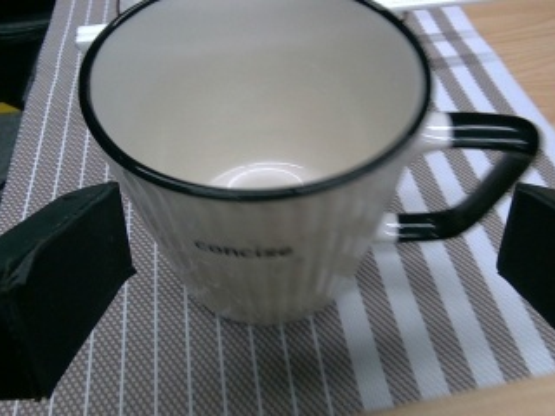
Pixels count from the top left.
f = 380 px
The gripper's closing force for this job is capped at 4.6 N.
What is the depth value of the striped placemat at x=462, y=319? No need to be exact. Reply in plain English.
Looking through the camera, the striped placemat at x=462, y=319 is about 155 mm away.

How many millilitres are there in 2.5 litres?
2500 millilitres

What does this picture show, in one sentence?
It shows a white mug with a black rim sitting on a striped placemat between my dark gripper fingers.

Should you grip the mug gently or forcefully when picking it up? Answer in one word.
Gently

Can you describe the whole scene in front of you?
A white ribbed mug with a black rim and a black-and-white handle stands on a striped grey and white placemat, with the word 'concise' printed on its side. My two dark gripper fingers are at the left and right edges of the view. Some light wood-coloured surface shows around the mat, and there is a dark area at the upper left.

In this picture, how far from the camera is the white black-rimmed ribbed enamel mug at x=257, y=163? No need to be exact. Reply in plain English.
Relative to the camera, the white black-rimmed ribbed enamel mug at x=257, y=163 sits at a depth of 176 mm.

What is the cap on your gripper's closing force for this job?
4.6 N

